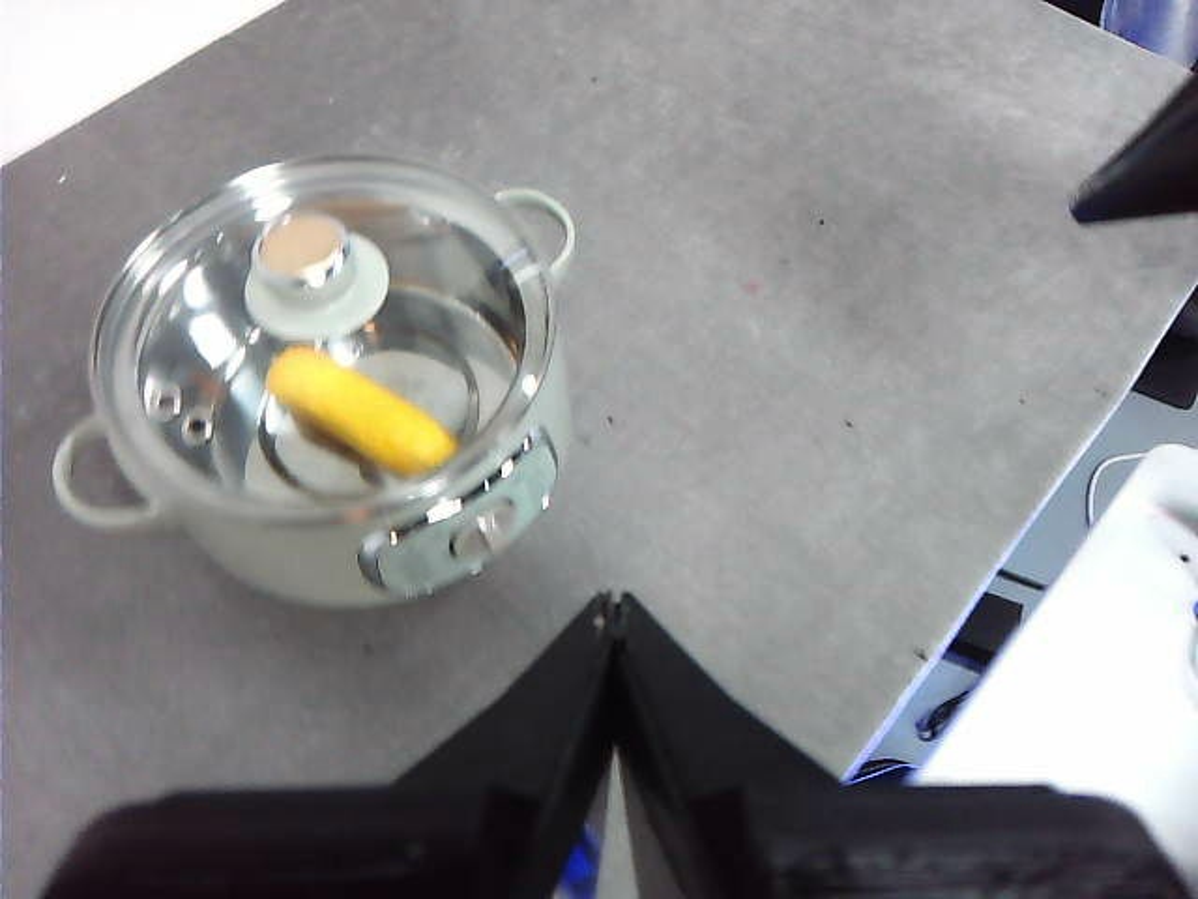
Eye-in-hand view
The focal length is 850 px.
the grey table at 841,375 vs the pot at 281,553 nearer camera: The pot.
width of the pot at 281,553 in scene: 25.9 cm.
